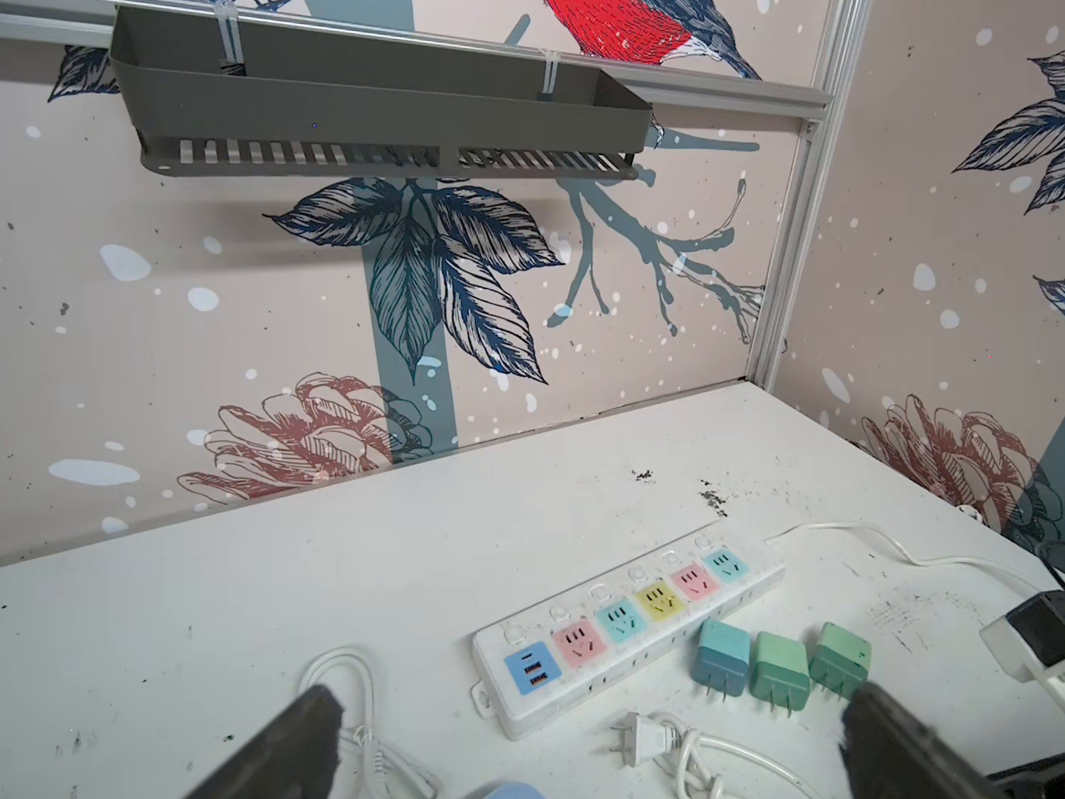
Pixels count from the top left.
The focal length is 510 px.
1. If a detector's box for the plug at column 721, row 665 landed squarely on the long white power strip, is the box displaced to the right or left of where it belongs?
left
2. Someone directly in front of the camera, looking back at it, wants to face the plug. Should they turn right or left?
left
